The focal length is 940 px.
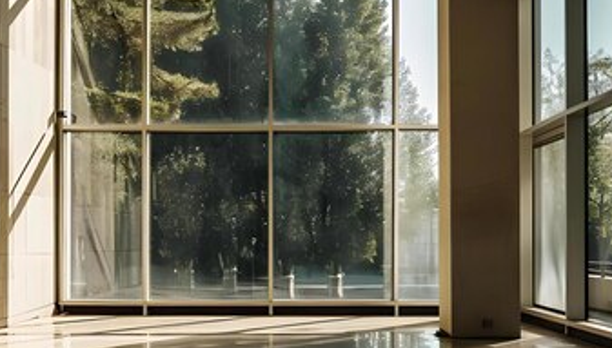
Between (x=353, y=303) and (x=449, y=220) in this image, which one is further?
(x=353, y=303)

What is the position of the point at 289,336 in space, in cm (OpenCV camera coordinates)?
(-22, 223, 1285)

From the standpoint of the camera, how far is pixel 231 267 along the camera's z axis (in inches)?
666

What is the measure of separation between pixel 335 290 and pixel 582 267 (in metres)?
5.28

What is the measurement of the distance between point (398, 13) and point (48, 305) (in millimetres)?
8104

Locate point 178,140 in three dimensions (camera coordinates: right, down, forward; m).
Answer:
(-2.31, -0.61, 17.05)

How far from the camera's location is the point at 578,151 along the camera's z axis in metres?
13.0

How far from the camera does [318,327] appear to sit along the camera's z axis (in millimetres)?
14285

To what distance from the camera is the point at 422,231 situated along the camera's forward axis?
1695cm

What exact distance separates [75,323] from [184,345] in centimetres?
376

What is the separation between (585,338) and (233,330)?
490 centimetres

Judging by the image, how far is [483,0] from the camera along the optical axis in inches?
507

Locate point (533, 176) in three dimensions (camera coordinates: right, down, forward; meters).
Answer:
(3.66, 0.05, 15.33)

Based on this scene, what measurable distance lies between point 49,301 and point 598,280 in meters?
9.18

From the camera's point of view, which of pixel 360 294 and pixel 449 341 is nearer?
pixel 449 341

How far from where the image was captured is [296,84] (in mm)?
17193

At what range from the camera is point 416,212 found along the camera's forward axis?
16959mm

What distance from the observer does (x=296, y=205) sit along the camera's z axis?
1703 cm

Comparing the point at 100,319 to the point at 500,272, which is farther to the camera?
the point at 100,319

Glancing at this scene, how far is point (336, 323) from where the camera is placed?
49.0ft

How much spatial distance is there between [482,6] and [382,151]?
4.70m
